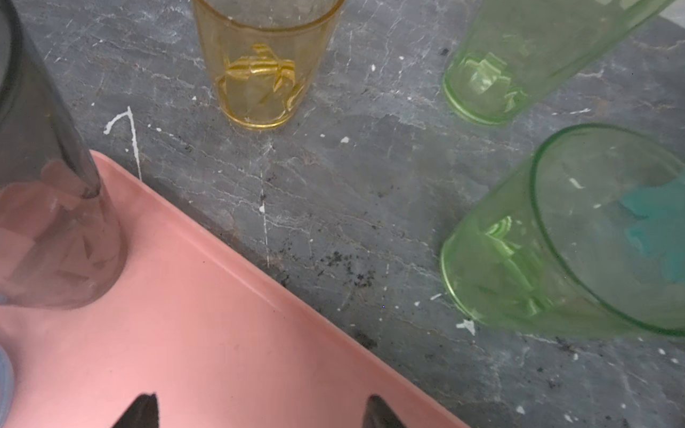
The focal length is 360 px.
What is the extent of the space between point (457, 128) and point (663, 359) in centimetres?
17.5

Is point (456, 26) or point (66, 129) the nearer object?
point (66, 129)

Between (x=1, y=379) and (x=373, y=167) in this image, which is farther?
(x=373, y=167)

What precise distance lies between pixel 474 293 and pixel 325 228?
3.44 inches

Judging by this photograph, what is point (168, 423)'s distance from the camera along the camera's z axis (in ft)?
0.551

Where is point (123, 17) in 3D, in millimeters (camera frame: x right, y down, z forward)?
(-171, -146, 247)

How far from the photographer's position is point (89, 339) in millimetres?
168

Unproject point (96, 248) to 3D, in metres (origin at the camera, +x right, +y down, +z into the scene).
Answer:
(-0.109, 0.014, 0.140)

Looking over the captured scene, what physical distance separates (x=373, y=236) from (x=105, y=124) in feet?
0.634

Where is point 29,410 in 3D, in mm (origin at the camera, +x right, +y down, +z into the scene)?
(-155, 93, 151)

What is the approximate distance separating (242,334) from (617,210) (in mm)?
199

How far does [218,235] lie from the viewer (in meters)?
0.210

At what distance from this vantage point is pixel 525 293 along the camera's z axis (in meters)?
0.178

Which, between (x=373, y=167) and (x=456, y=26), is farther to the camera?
(x=456, y=26)

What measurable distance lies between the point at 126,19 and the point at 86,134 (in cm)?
10.1

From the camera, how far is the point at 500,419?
222 mm

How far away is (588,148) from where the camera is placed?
0.196 m

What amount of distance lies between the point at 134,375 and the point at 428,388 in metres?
0.160

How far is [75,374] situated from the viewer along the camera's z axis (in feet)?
0.530

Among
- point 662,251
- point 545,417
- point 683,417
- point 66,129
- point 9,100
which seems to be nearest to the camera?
point 9,100

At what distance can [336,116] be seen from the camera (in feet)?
0.872

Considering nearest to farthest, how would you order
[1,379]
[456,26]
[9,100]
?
1. [9,100]
2. [1,379]
3. [456,26]

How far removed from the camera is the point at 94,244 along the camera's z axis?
0.136 metres
